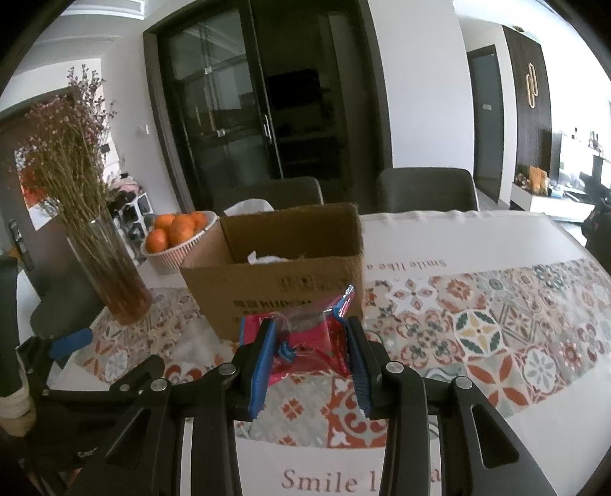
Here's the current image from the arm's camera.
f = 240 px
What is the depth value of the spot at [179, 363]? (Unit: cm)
~32.4 centimeters.
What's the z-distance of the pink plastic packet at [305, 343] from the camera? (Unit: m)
~0.105 meters.
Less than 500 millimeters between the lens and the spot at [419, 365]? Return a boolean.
True
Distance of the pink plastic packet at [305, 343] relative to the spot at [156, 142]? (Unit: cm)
~191.7 centimeters.
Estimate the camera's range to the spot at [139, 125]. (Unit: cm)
~122.7 centimeters.
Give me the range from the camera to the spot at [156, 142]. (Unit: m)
~1.323 meters.
